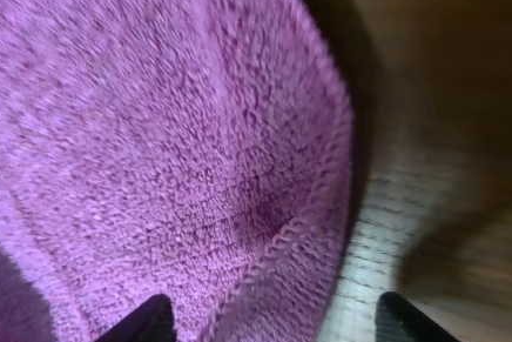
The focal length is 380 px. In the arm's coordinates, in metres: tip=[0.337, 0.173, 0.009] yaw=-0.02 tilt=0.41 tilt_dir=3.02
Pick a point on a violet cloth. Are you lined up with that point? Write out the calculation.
Violet cloth: pixel (126, 115)
Going straight down, the gripper lands at: (269, 323)
Offset right in the picture ≈ -0.054 m
Offset up in the picture ≈ 0.044 m
Picture right, in the arm's axes = (cos(yaw), sin(yaw)) = (cos(-0.02), sin(-0.02)) = (1.000, -0.020)
Picture up, in the arm's axes = (-sin(yaw), cos(yaw)) = (0.020, 1.000)
Move = offset right × picture right + offset up × picture up = -0.054 × (1.000, -0.020) + 0.044 × (0.020, 1.000) = (-0.053, 0.045) m
Goal = tip + move = (0.337, 0.173) + (-0.053, 0.045) = (0.284, 0.218) m
Length of the move = √((-0.053)² + 0.045²) = 0.070 m
Lined up (within 0.02 m)? 0.070 ≥ 0.02, so no
